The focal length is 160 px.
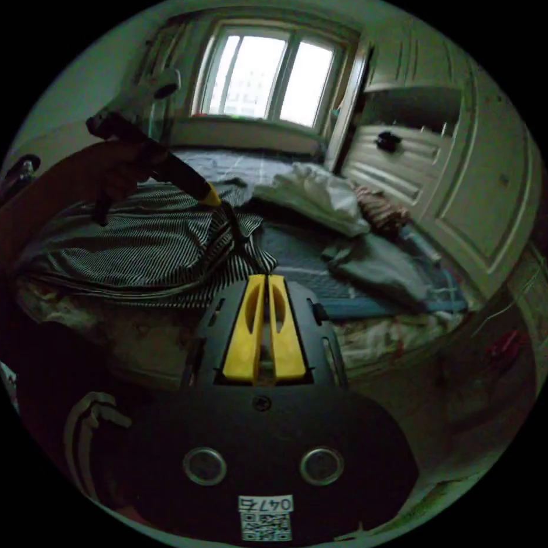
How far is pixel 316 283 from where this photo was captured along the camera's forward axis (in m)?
0.43

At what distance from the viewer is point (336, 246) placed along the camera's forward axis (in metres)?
0.54

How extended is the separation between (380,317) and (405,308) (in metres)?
0.12

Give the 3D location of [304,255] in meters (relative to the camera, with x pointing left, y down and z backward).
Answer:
(-0.094, -0.058, -0.507)

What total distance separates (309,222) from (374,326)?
1.446 feet

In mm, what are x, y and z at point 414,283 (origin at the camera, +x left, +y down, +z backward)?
(-505, 31, -462)

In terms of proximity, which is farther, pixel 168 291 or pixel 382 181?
pixel 382 181

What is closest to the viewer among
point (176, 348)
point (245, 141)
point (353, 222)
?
point (176, 348)

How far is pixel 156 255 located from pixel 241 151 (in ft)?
8.44

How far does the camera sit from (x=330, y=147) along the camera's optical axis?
6.606 feet

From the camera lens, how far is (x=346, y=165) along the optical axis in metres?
1.72

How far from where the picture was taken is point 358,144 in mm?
1466

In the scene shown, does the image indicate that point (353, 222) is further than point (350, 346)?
Yes

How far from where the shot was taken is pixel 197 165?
1.20 m

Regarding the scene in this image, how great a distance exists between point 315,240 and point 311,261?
0.13 meters

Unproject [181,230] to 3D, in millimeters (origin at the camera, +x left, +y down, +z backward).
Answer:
(290, -137, -462)

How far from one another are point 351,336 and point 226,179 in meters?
1.11

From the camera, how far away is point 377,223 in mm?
726

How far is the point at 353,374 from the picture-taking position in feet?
0.98

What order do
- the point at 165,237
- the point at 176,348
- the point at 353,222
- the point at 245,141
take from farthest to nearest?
the point at 245,141
the point at 353,222
the point at 165,237
the point at 176,348

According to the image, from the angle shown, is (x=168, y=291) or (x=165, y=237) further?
(x=165, y=237)

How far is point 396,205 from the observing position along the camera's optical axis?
2.593 feet

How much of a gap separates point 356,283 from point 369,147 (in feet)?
6.01
